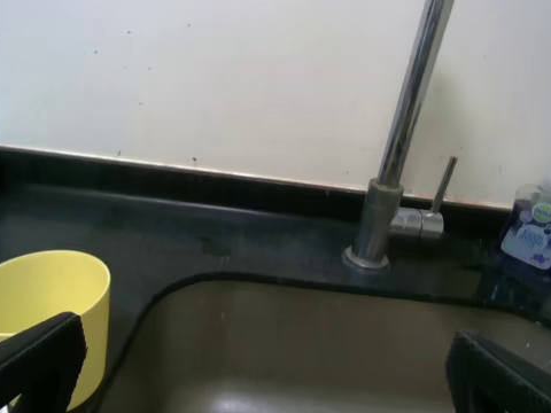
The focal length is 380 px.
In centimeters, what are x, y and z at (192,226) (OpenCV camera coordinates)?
(-10.3, 2.5, 46.3)

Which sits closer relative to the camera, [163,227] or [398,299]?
[398,299]

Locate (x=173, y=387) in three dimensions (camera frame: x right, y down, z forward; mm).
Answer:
(-108, 192, 392)

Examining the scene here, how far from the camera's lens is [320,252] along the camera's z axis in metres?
0.444

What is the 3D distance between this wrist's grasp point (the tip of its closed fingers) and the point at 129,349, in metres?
0.236

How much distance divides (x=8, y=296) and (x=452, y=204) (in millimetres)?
499

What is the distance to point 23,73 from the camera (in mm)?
456

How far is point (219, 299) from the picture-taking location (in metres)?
0.395

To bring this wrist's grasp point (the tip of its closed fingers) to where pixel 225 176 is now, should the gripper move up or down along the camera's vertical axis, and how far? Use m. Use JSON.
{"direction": "up", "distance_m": 0.072}

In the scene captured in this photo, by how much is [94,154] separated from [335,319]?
1.230 feet

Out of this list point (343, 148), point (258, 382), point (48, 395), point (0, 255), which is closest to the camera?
point (48, 395)

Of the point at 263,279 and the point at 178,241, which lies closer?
the point at 263,279

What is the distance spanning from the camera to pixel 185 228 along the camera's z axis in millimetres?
455

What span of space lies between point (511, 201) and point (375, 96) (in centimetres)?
24.5

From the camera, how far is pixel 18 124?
48.2 cm

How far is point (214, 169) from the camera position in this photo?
1.656 ft

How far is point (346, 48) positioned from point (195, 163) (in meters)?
0.237

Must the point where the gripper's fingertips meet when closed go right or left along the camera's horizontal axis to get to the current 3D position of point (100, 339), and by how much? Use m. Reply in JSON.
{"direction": "left", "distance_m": 0.109}

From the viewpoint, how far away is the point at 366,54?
0.447 meters

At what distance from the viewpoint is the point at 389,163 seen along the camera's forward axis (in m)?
0.391

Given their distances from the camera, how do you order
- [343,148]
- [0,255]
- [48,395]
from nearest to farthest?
1. [48,395]
2. [0,255]
3. [343,148]

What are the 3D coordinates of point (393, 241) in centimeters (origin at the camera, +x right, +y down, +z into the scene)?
(14.7, 4.4, 47.6)

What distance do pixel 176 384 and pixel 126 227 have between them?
18.6cm

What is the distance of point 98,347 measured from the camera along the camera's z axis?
0.234 metres

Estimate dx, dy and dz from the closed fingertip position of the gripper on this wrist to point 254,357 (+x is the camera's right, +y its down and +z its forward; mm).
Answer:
(-22, 143, 333)

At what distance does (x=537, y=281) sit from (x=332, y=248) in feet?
0.799
